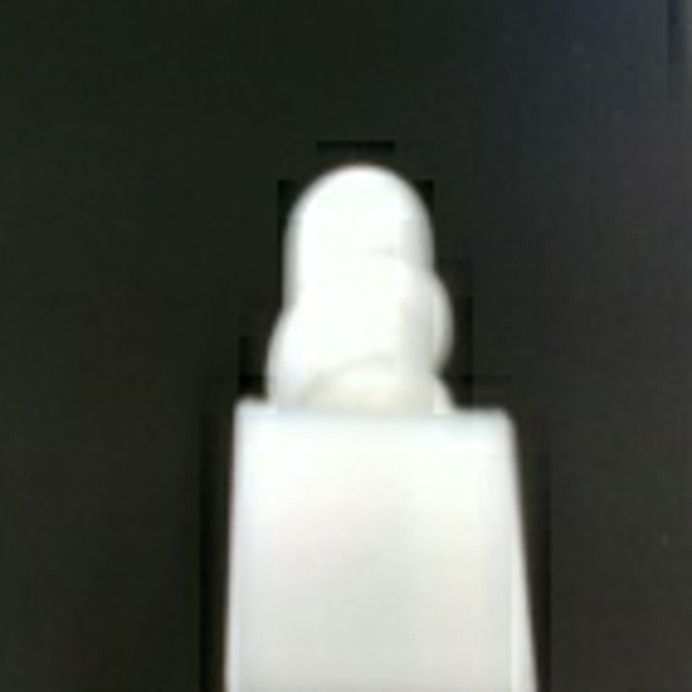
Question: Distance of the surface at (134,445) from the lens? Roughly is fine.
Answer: 5 inches from the camera.

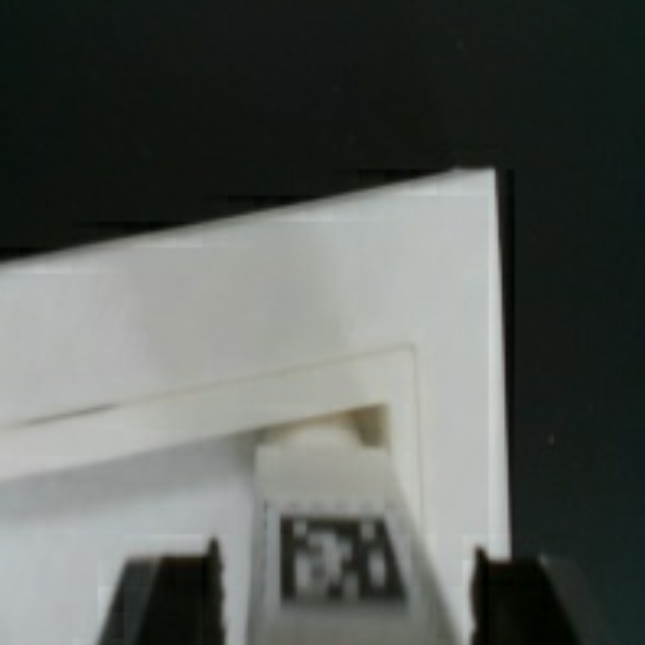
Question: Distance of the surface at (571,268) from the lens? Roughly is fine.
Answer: 6 inches from the camera.

